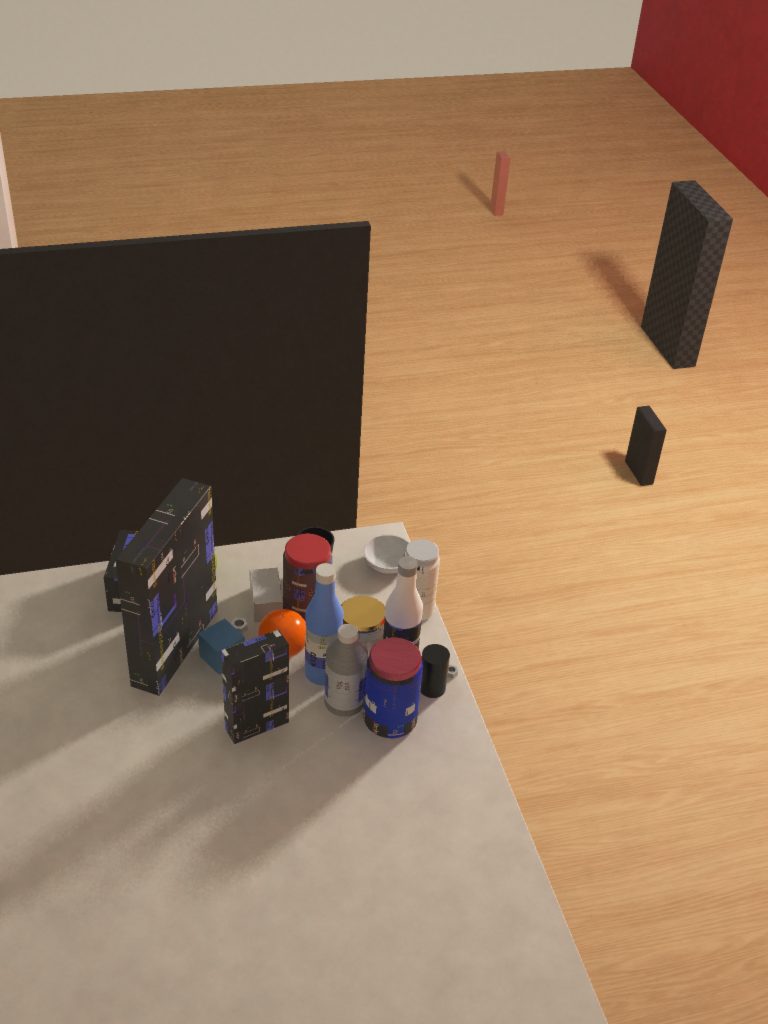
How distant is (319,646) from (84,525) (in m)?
0.86

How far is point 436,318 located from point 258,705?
9.592 ft

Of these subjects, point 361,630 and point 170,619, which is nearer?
point 170,619

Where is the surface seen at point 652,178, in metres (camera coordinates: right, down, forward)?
(1.218, -1.513, 5.627)

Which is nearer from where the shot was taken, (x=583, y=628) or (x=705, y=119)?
(x=583, y=628)

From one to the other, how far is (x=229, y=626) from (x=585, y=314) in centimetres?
298.4

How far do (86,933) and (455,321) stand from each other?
3.27 m

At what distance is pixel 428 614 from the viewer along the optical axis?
214.7cm

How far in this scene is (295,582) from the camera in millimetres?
2065

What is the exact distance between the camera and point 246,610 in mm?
2154

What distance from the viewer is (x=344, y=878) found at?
5.770ft

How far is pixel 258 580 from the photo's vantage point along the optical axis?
7.042 feet

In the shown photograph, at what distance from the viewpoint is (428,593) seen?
211.0cm

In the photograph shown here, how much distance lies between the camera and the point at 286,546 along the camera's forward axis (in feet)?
6.78

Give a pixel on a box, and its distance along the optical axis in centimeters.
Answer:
(168, 585), 191.0 centimeters

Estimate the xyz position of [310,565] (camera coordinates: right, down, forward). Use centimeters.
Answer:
(-12.1, 8.8, 203.9)

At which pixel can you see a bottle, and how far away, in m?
(345, 673), 1.918 m

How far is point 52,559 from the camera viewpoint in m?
2.66
